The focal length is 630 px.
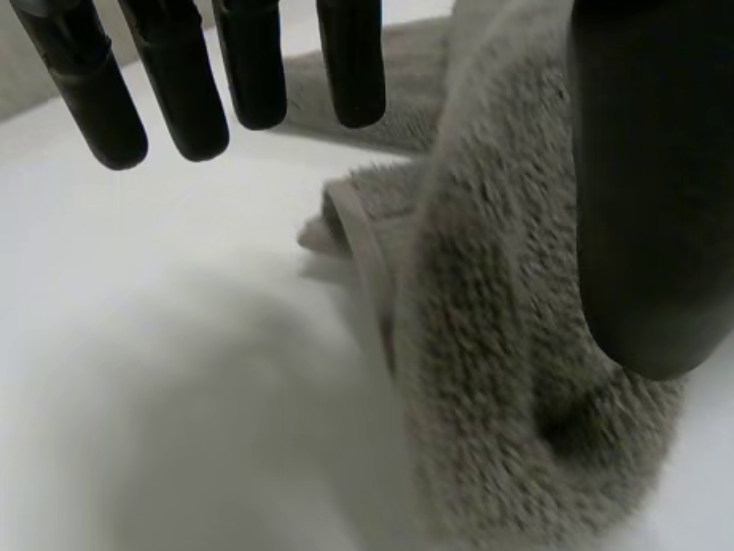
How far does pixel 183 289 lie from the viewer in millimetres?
283

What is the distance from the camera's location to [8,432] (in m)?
0.228

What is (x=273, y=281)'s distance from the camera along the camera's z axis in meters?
0.276

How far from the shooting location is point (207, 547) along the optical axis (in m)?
0.182

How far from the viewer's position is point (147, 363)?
247 millimetres

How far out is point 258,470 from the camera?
19.9cm

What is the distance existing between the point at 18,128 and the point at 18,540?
472 mm

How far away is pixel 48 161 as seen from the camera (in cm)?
46.3

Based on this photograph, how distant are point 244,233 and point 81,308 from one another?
0.273ft

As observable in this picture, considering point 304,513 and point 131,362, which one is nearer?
point 304,513

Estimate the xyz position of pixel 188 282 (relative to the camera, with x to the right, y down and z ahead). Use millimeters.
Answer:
(-82, 3, 286)

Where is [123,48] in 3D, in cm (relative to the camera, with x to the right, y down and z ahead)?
(-25.6, -23.9, 64.2)

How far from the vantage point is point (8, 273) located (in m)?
0.330

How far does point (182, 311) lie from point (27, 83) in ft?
1.494

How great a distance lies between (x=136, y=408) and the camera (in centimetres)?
22.9

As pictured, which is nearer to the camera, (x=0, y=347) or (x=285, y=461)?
(x=285, y=461)

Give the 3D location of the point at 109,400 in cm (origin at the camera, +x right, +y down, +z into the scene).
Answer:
(-9.7, 4.7, 23.5)

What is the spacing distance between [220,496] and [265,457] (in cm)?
1.8

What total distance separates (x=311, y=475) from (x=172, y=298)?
12.1 cm
